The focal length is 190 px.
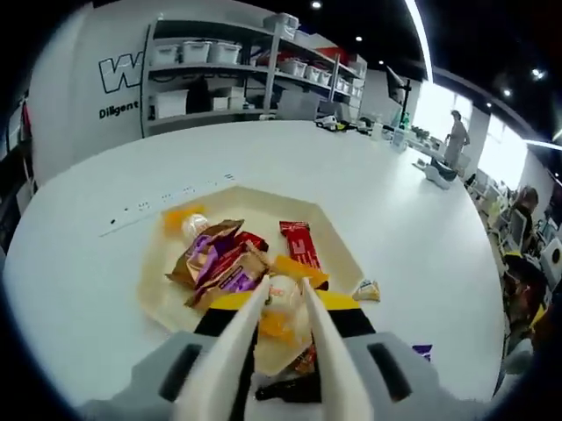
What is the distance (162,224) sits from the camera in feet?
0.565

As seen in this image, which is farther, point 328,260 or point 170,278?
point 328,260

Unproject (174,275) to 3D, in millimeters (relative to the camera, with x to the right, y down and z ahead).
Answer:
(-97, 57, 135)

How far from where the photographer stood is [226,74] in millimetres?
1962

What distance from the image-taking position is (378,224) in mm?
275

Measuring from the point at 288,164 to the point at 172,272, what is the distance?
0.351 meters

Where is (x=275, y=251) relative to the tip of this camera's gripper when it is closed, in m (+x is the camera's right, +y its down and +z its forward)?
(-0.007, -0.007, 0.073)

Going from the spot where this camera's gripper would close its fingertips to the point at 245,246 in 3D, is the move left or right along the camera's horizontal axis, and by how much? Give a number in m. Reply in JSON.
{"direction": "left", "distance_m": 0.034}

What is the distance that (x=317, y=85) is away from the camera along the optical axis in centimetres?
255.3

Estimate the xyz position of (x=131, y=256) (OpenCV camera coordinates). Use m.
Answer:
(-0.180, 0.054, 0.157)

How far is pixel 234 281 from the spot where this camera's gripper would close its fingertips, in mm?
39

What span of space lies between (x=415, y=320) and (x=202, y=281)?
0.216m

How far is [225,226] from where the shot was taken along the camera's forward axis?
16.9cm

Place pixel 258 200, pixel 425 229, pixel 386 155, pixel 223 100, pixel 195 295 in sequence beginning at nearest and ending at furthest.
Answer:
pixel 195 295 → pixel 258 200 → pixel 425 229 → pixel 386 155 → pixel 223 100

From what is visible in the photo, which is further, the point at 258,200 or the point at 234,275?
the point at 258,200

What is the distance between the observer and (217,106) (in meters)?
1.872

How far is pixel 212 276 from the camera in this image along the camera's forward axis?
0.135 metres

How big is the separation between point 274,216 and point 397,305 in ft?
0.611

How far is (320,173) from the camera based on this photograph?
1.344ft

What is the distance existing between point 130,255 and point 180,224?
79 millimetres

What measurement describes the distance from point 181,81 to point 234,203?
7.857 feet

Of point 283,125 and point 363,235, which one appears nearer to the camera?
point 363,235

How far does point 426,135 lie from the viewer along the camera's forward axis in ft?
8.397

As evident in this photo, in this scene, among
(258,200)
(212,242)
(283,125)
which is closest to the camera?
(212,242)

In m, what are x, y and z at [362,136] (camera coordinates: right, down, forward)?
(0.508, -0.486, 1.067)

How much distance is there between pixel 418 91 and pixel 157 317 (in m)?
6.141

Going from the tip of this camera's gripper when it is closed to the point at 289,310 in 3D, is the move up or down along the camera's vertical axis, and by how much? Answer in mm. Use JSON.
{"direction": "down", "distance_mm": 20}
